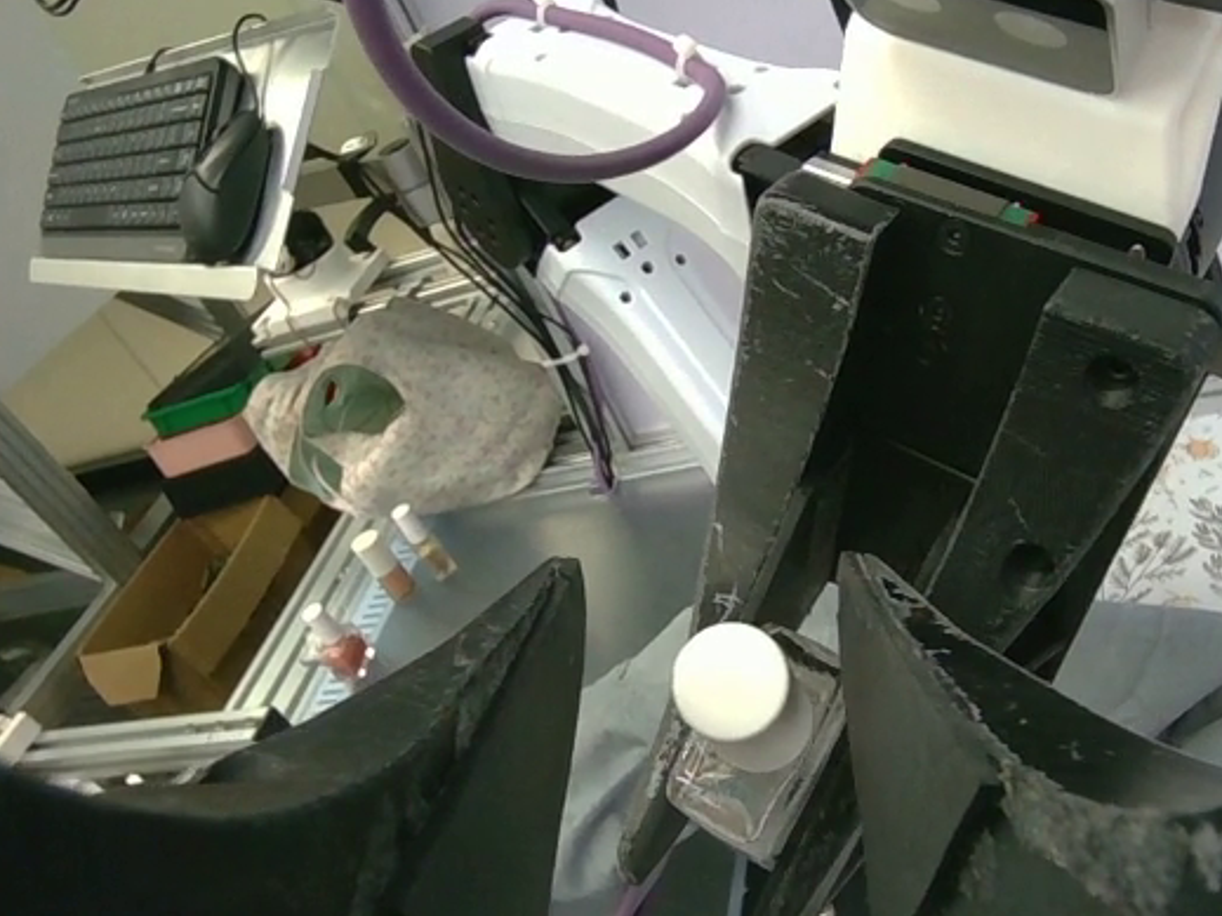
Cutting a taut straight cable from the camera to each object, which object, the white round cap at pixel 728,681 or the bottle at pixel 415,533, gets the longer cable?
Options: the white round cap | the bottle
the bottle
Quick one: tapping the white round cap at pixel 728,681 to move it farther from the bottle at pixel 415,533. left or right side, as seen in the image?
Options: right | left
left
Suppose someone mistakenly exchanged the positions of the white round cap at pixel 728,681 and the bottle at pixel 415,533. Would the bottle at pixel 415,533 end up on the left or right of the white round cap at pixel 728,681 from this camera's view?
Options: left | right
right
